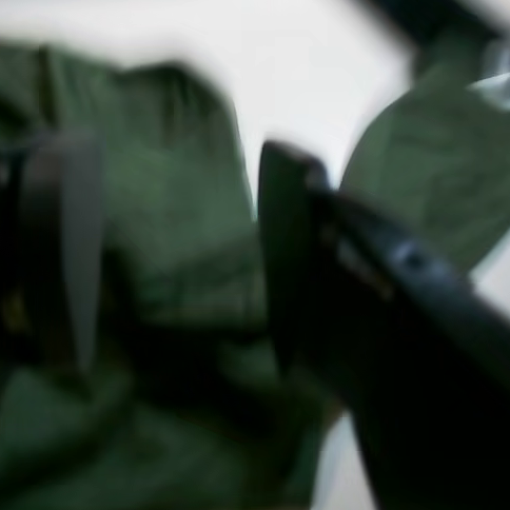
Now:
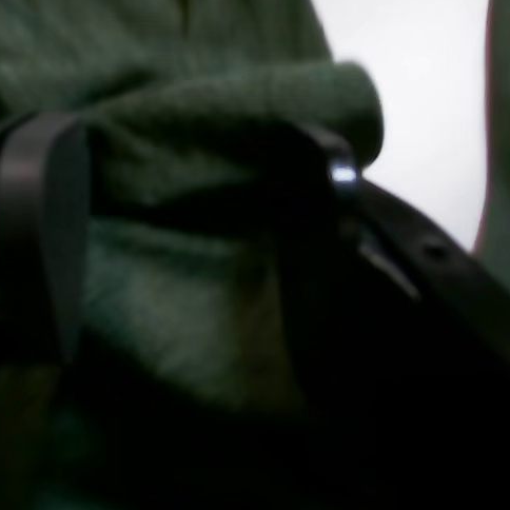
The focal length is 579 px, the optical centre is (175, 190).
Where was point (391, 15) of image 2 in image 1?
[277, 121]
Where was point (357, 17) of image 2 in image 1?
[258, 118]
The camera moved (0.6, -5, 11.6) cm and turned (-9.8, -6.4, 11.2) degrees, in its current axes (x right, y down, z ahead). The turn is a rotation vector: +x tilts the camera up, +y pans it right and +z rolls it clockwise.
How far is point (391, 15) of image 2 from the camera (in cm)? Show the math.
In image 1: (277, 121)
Lens distortion: small
Without the rotation = (277, 121) rotated by (9.8, 6.4, -11.2) degrees = (324, -12)
Parallax in x = 324 - 391 = -67 px
Pixels from centre = 324 - 175 = 149 px
Depth = (focal length * move right - pixels from centre * move ahead) / parallax = (579 * 0.6 - 149 * 11.6) / (-67) = (347.4 - 1728.4) / (-67) = -1381 / (-67) = 20.6 cm
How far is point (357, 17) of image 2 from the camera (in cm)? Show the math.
In image 1: (258, 118)
Lens distortion: small
Without the rotation = (258, 118) rotated by (9.8, 6.4, -11.2) degrees = (303, -11)
Parallax in x = 303 - 357 = -54 px
Pixels from centre = 303 - 175 = 128 px
Depth = (focal length * move right - pixels from centre * move ahead) / parallax = (579 * 0.6 - 128 * 11.6) / (-54) = (347.4 - 1484.8) / (-54) = -1137.4 / (-54) = 21.1 cm
